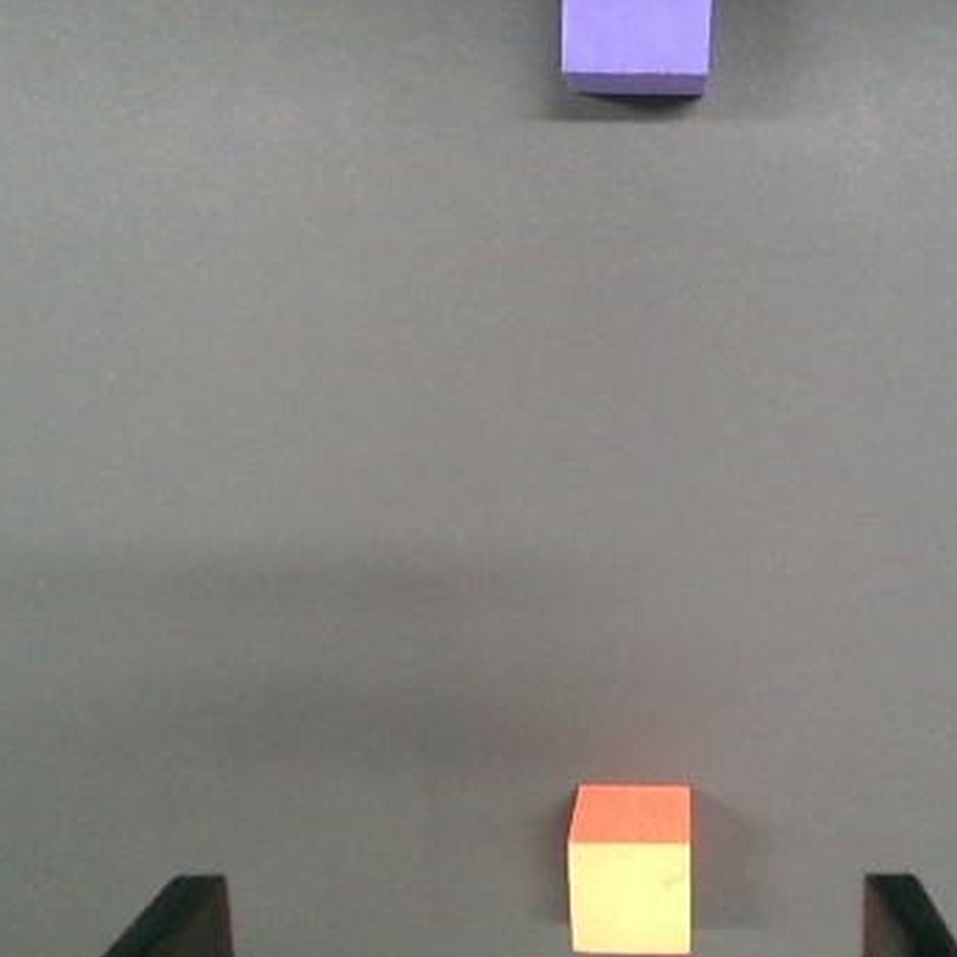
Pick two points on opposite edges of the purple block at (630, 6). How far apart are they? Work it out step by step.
Actual span ≈ 6.1 cm
Opposite edges: (563, 6), (710, 6)
Apparent span = 710 − 563 = 147 px
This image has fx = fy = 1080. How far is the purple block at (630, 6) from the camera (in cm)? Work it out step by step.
Distance = focal length × actual span ÷ apparent span = 1080 × 6.1 ÷ 147 = 44.8 cm
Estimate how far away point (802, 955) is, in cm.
60.7
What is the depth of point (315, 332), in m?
0.542
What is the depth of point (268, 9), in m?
0.507
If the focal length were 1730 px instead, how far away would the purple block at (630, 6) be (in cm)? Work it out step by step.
Distance = focal length × actual span ÷ apparent span = 1730 × 6.1 ÷ 147 = 71.8 cm
